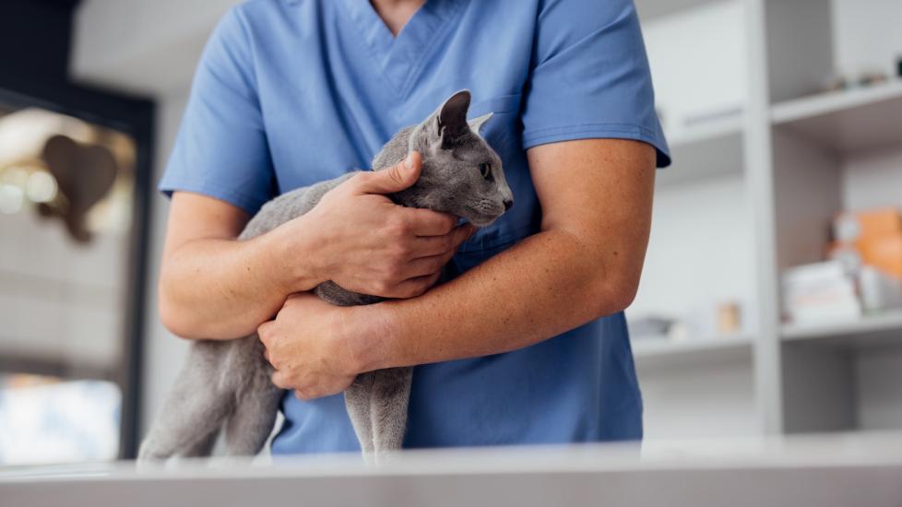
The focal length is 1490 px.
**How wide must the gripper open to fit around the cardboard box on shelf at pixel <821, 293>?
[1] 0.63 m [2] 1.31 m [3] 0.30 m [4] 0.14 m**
[4]

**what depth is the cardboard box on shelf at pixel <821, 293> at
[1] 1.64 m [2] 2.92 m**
[2]

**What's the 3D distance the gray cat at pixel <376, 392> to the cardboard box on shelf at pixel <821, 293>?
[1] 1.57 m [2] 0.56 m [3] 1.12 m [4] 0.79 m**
[1]

